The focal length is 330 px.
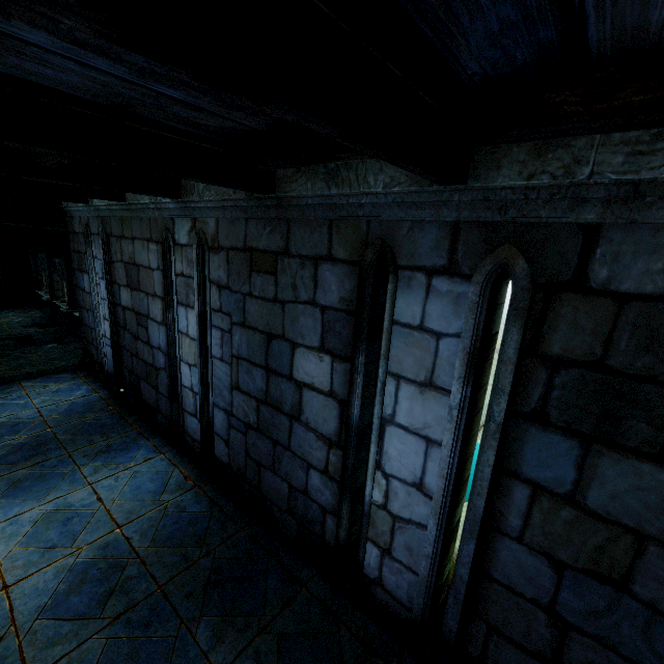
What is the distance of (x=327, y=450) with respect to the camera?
11.8ft

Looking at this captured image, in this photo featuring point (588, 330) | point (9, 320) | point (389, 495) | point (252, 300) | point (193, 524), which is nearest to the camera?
point (588, 330)

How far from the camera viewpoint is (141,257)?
5.79m

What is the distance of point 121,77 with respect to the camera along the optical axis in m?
1.62

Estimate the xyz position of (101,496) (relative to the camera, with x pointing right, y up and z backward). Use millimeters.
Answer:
(-3276, -2333, -4711)

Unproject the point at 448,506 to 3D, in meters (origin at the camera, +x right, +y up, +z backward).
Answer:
(0.99, -1.48, -2.80)

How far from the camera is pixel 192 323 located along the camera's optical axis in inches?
197

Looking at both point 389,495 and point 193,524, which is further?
point 193,524

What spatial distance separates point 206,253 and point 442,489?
3.88m

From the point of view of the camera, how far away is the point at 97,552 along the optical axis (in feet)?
12.8

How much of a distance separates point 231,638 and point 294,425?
6.62 ft

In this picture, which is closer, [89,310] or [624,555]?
[624,555]

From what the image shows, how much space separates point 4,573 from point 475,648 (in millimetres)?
4823

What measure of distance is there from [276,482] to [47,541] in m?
2.78

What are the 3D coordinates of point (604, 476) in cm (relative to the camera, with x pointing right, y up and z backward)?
(168, -89, -205)

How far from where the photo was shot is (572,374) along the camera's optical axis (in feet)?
6.79

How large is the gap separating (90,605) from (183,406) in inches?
108

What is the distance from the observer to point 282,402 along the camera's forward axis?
12.9 feet

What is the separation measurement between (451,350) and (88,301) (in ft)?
29.1

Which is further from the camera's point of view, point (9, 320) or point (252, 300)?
point (9, 320)

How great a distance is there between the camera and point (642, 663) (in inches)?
81.7

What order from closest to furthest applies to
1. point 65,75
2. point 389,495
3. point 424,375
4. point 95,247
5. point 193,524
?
point 65,75 < point 424,375 < point 389,495 < point 193,524 < point 95,247

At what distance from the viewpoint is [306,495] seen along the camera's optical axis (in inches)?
155
